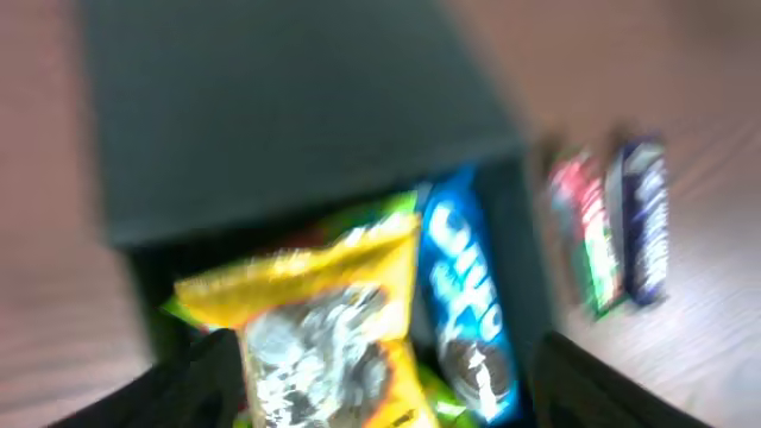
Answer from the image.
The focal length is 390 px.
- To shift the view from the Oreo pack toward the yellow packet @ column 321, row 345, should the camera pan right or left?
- Left
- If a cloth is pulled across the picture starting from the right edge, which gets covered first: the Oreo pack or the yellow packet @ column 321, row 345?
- The Oreo pack
